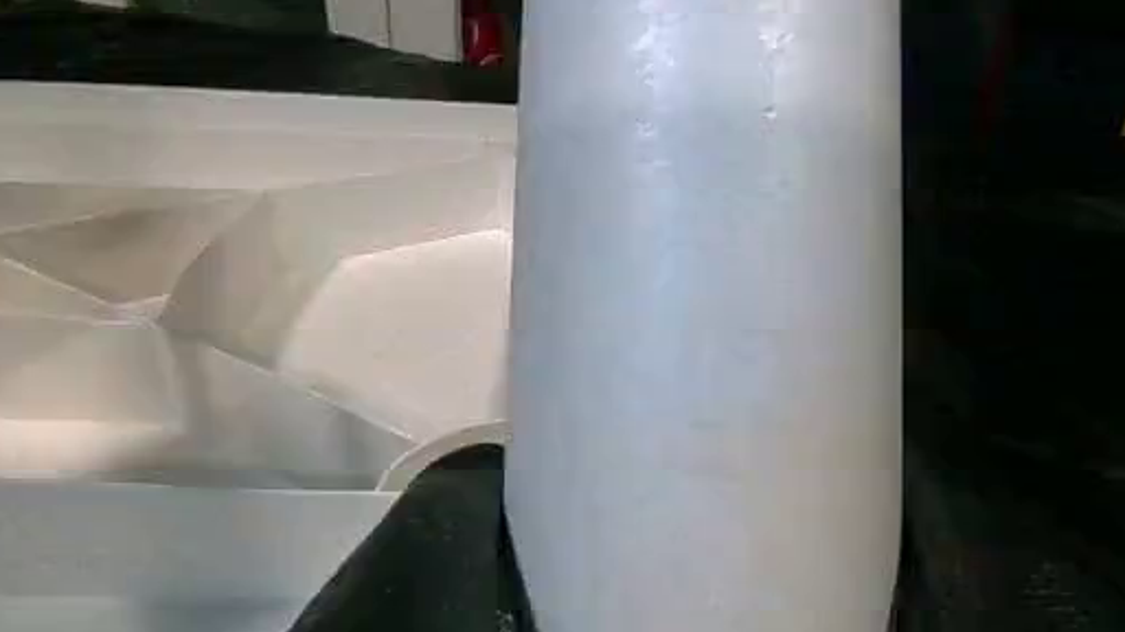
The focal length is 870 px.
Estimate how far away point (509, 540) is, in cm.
9.0
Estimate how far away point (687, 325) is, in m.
0.081
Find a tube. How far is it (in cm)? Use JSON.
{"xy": [707, 376], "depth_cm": 8.1}
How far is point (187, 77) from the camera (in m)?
0.642
